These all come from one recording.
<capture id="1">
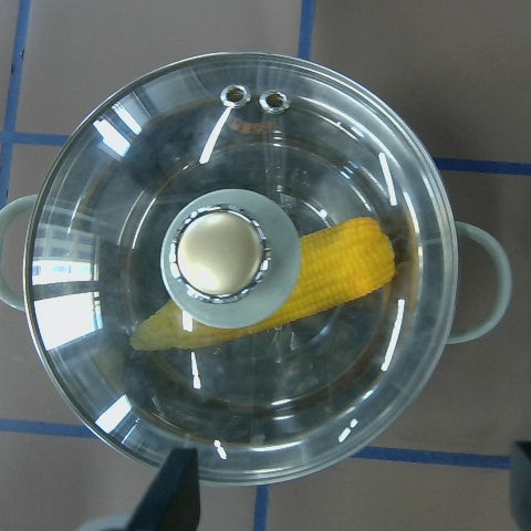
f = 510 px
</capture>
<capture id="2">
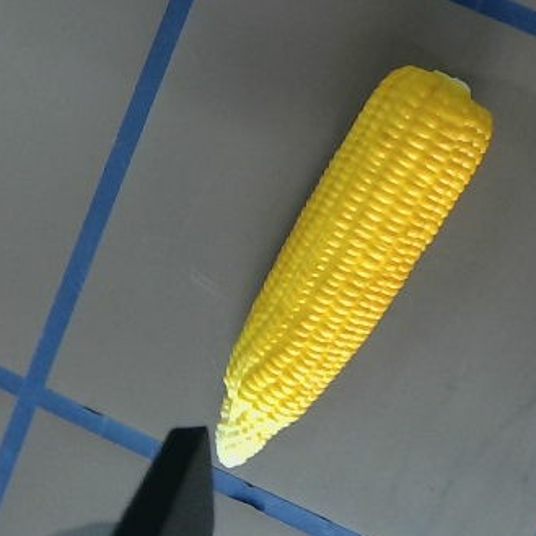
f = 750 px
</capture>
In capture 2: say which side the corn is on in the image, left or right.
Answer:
Right
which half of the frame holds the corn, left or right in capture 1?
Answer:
Right
